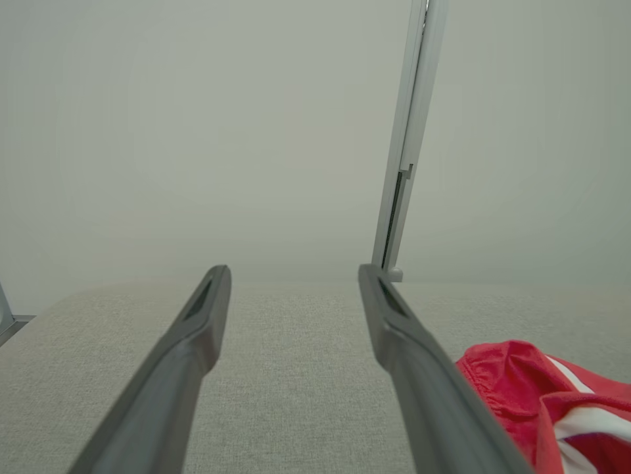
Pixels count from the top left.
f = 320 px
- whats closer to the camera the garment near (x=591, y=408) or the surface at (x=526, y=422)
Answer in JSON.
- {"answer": "garment near (x=591, y=408)"}
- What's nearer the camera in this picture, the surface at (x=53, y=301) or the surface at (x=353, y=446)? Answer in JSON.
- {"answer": "surface at (x=353, y=446)"}
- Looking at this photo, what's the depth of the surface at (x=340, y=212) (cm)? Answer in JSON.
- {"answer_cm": 77.9}
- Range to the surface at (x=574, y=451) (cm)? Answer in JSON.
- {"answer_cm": 19.7}
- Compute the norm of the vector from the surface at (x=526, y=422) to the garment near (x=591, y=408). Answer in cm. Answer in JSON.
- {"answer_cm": 6.3}
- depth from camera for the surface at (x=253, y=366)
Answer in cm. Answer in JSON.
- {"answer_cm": 30.4}
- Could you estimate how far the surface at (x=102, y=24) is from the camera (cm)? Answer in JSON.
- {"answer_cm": 59.3}
